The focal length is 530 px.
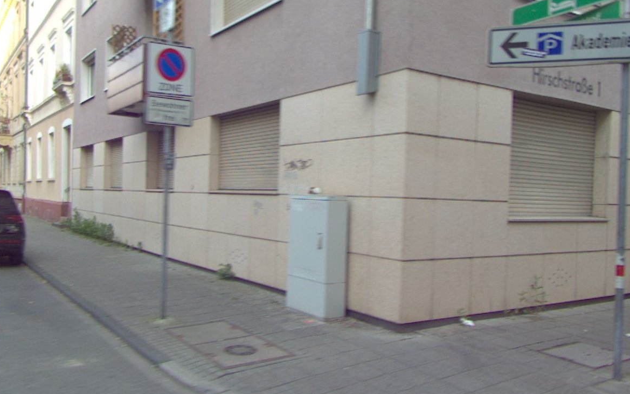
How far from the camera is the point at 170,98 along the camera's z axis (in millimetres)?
6215

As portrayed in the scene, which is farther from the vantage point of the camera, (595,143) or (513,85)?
(595,143)

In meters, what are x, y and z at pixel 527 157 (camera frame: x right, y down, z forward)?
(2.87, -0.52, 7.81)

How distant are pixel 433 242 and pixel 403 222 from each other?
519mm

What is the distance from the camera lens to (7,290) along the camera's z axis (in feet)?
24.1

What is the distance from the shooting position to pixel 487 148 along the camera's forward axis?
22.5 ft

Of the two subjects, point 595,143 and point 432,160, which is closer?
point 432,160

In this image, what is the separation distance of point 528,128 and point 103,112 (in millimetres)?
11111

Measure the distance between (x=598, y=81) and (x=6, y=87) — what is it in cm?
3341

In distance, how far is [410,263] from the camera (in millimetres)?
6068

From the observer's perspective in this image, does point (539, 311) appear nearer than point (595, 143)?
Yes

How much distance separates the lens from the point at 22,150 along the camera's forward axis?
26035 mm

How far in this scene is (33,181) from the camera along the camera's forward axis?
23640mm

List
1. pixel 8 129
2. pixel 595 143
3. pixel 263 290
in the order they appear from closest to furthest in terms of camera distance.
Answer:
pixel 263 290, pixel 595 143, pixel 8 129

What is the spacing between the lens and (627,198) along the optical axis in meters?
9.15

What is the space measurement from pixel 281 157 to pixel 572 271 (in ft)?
14.5

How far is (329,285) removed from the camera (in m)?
6.46

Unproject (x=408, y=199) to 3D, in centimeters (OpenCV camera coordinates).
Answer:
(100, 3, 606)

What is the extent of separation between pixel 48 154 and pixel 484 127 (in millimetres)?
19592

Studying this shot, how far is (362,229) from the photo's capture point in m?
6.45

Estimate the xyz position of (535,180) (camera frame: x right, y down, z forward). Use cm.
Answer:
(303, -21, 796)

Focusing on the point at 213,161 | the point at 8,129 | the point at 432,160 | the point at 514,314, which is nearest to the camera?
the point at 432,160

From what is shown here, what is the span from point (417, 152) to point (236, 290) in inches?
133
